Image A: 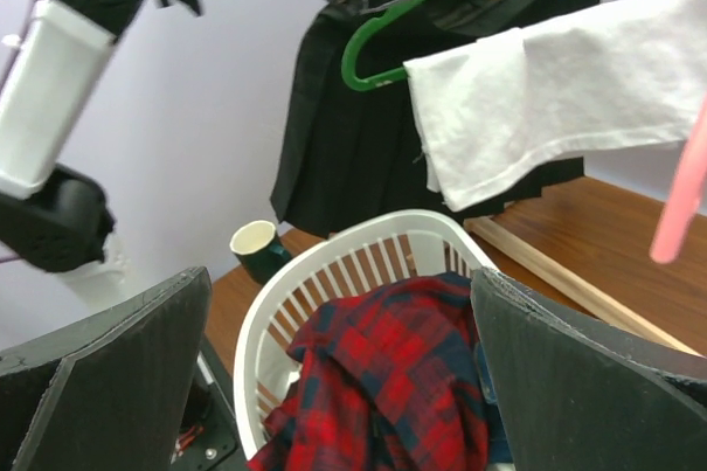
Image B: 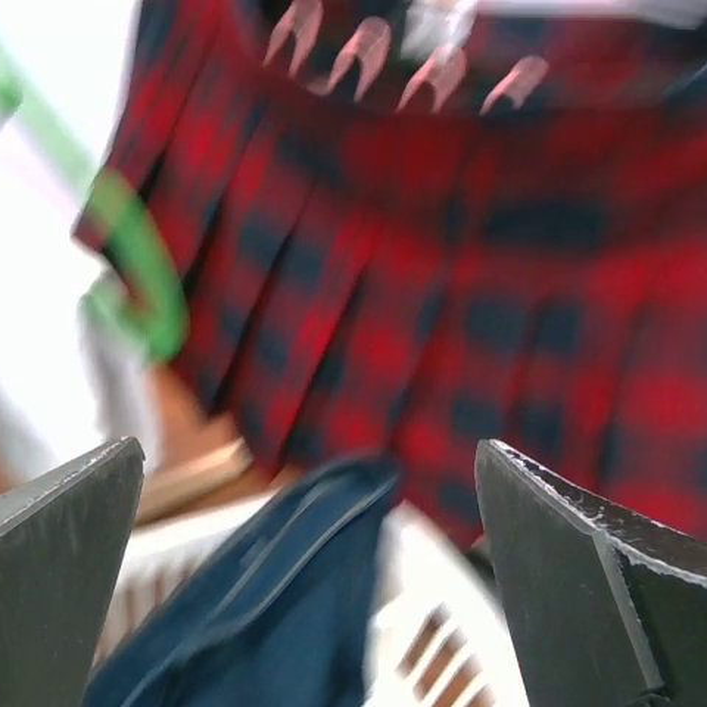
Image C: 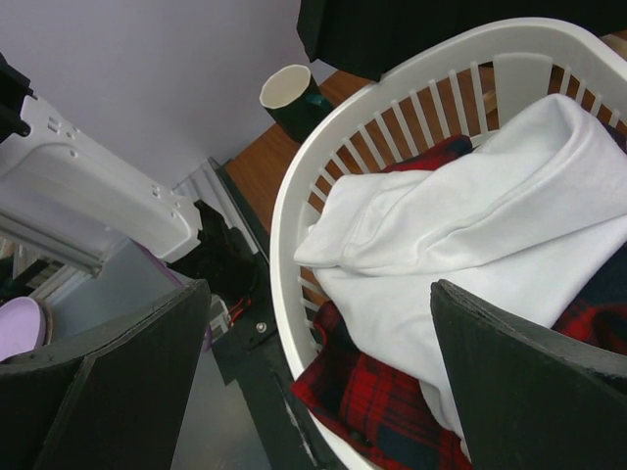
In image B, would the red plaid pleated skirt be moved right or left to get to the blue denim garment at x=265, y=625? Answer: left
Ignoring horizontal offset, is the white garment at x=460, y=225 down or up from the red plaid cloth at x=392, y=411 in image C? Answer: up
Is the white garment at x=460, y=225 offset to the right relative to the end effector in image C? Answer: Yes.
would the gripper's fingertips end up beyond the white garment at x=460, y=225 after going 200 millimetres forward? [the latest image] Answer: Yes.
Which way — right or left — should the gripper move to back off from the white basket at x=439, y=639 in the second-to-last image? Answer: left
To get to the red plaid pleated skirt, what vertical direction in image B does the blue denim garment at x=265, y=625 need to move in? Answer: up
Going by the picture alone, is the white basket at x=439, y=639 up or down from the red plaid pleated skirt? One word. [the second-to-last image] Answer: down
